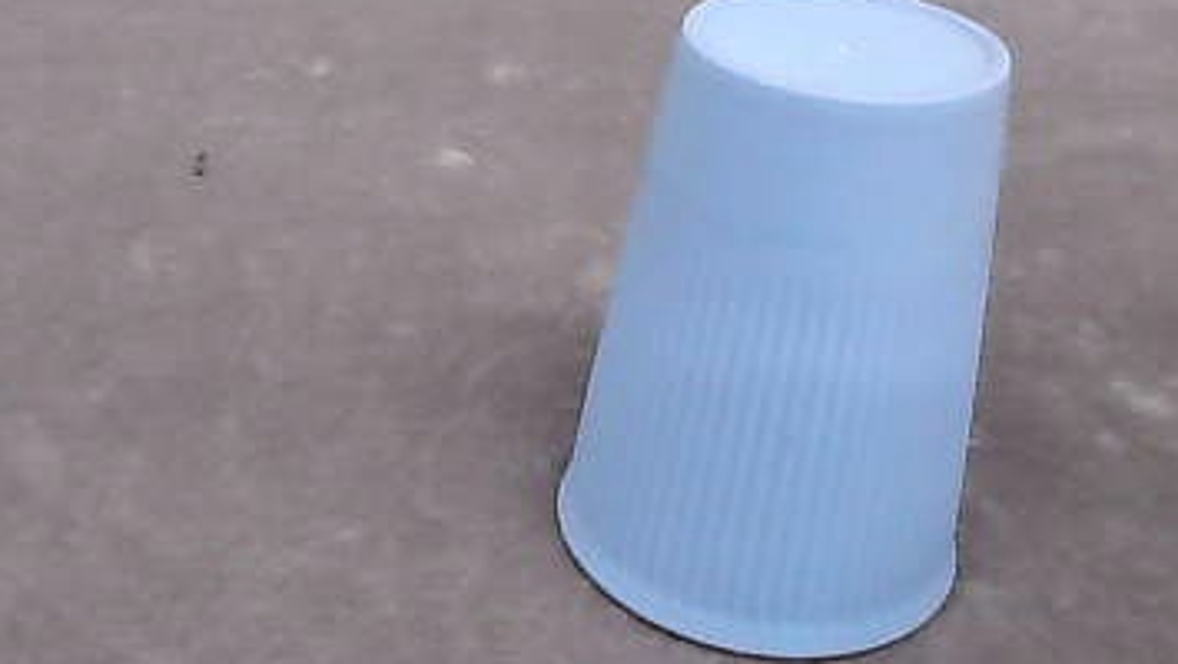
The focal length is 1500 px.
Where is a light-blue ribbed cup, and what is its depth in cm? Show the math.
Location: (758, 496)
Edges: (611, 299), (980, 342)
Apparent span = sqrt((980 - 611)^2 + (342 - 299)^2) = 371 px
True span: about 6.8 cm
Depth = focal length * true span / apparent span = 1500 * 6.8 / 371 = 27.5 cm
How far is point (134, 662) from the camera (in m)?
0.281
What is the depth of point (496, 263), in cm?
41.7
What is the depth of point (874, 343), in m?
0.261
